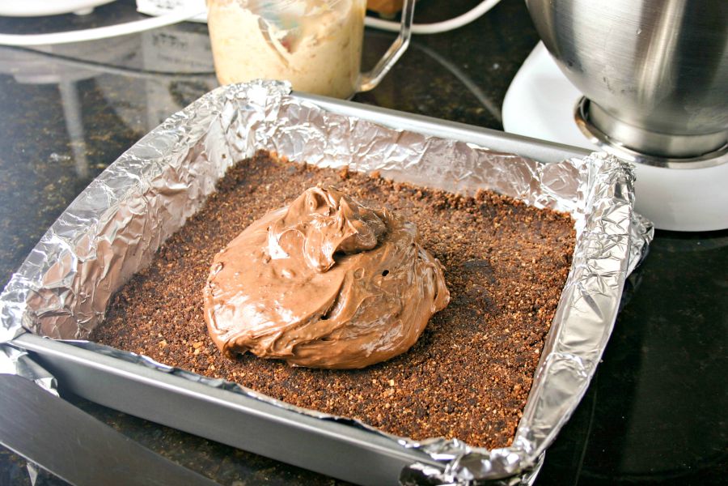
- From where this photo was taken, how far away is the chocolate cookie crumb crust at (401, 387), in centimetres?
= 50.7
